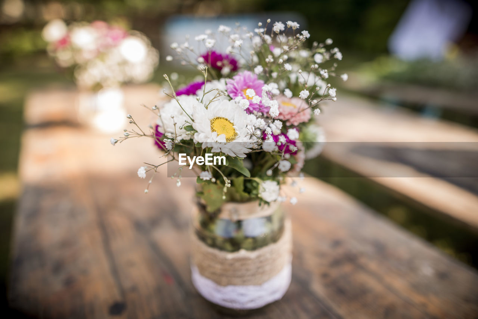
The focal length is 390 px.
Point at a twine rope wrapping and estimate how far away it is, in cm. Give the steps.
Pixel: (242, 261)
Edge pixels: (193, 266), (291, 255)
Span in the image = √((291 − 193)² + (266 − 255)²) = 99 px
Actual span ≈ 9.7 cm
Depth = focal length × actual span / span in the image = 390 × 9.7 / 99 = 38.2 cm
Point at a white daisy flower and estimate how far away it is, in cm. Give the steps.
Pixel: (223, 128)
Edge pixels: (194, 107), (250, 148)
Span in the image = √((250 − 194)² + (148 − 107)²) = 69 px
Actual span ≈ 5.4 cm
Depth = focal length × actual span / span in the image = 390 × 5.4 / 69 = 30.5 cm
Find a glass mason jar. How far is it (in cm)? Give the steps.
Pixel: (241, 254)
Edge pixels: (237, 203), (245, 310)
Span in the image = √((245 − 237)² + (310 − 203)²) = 107 px
Actual span ≈ 10.5 cm
Depth = focal length × actual span / span in the image = 390 × 10.5 / 107 = 38.3 cm
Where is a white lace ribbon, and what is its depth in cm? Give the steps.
Pixel: (243, 291)
Edge pixels: (197, 290), (288, 287)
Span in the image = √((288 − 197)² + (290 − 287)²) = 91 px
Actual span ≈ 9.1 cm
Depth = focal length × actual span / span in the image = 390 × 9.1 / 91 = 39.0 cm
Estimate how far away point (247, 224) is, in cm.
37.0
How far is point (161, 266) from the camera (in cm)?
47.4
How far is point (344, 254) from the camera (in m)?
0.499
